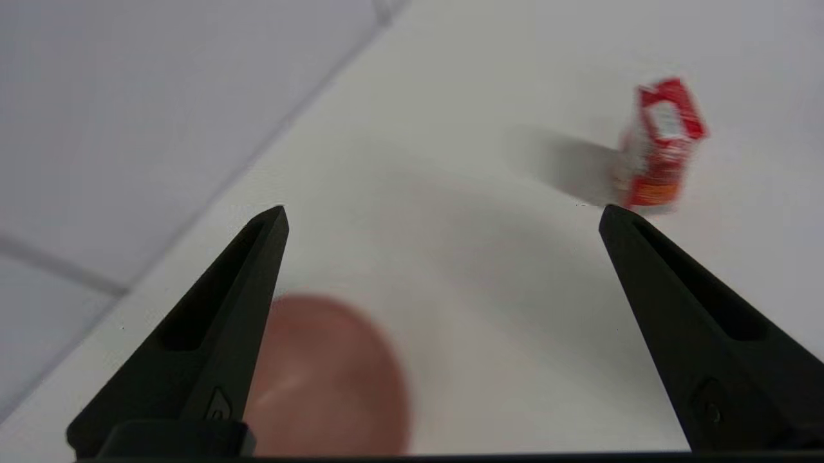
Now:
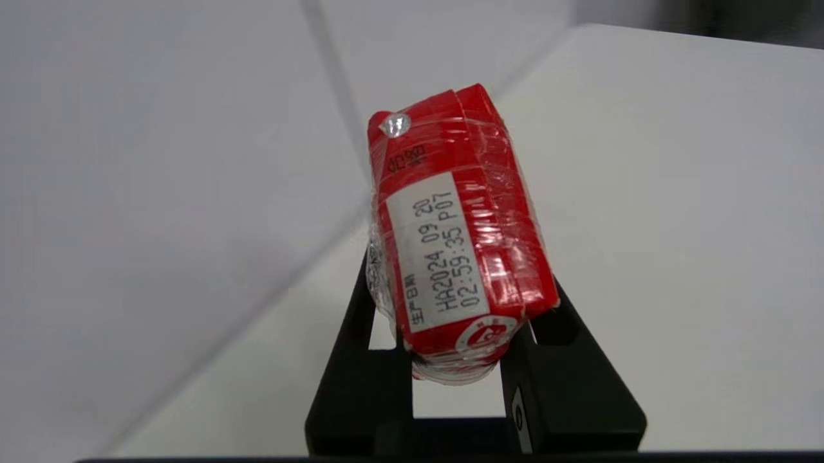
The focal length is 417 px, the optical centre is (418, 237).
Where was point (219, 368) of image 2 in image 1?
[234, 164]
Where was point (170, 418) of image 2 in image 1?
[202, 204]
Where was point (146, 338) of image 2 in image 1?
[171, 126]
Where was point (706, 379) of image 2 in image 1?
[618, 109]
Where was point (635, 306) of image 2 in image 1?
[569, 70]
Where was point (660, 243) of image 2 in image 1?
[593, 21]
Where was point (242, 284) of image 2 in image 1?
[241, 86]
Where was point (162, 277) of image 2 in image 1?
[175, 69]
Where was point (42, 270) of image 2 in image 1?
[80, 46]
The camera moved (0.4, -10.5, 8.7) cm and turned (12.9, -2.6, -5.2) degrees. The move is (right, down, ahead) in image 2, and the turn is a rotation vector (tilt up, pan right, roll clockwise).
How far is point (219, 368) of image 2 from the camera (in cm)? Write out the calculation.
Match in image 1: (234, 164)
Lens distortion: small
Without the rotation = (234, 164) rotated by (-12.9, 2.6, 5.2) degrees = (262, 244)
Shift in y = 244 - 368 = -124 px
Pixels from centre = 244 - 237 = 7 px
Depth = (focal length * move down - pixels from centre * move ahead) / shift = (417 * (-10.5) - 7 * 8.7) / (-124) = (-4378.5 - 60.9) / (-124) = -4439.4 / (-124) = 35.8 cm
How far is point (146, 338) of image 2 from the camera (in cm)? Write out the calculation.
Match in image 1: (171, 126)
Lens distortion: small
Without the rotation = (171, 126) rotated by (-12.9, 2.6, 5.2) degrees = (211, 204)
Shift in y = 204 - 338 = -134 px
Pixels from centre = 204 - 237 = -33 px
Depth = (focal length * move down - pixels from centre * move ahead) / shift = (417 * (-10.5) - (-33) * 8.7) / (-134) = (-4378.5 - (-287.1)) / (-134) = -4091.4 / (-134) = 30.5 cm
